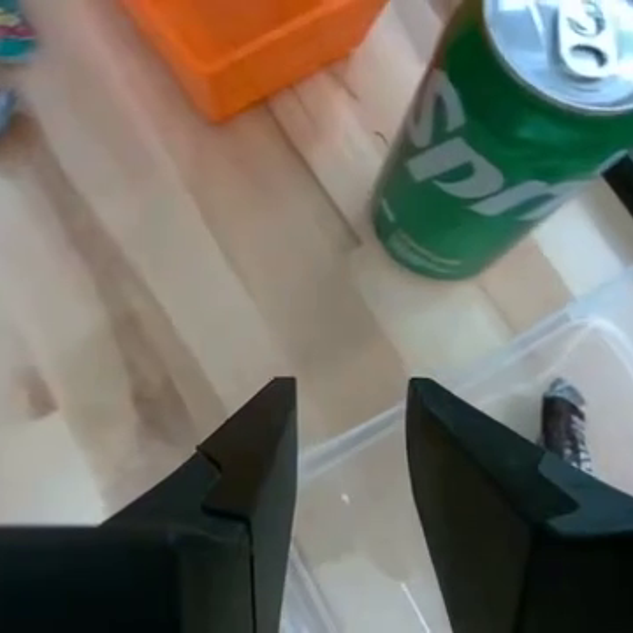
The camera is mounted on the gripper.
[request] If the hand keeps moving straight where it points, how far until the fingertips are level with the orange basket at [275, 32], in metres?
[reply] 0.146m.
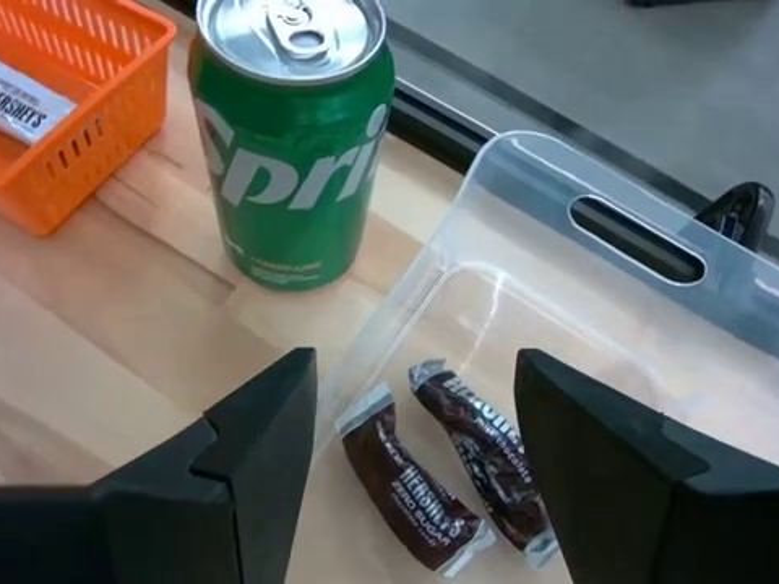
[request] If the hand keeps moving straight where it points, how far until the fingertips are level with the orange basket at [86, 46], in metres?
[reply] 0.199m.
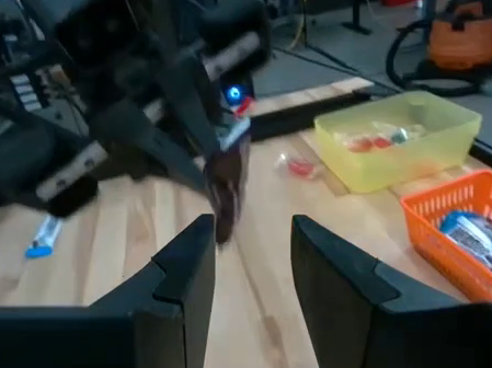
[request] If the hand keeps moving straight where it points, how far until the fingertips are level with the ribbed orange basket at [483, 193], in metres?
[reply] 0.252m.
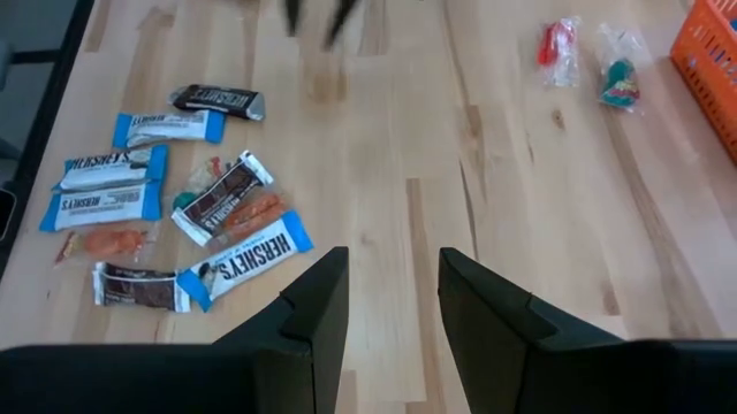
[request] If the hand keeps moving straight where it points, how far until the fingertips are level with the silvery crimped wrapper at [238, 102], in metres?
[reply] 0.233m.
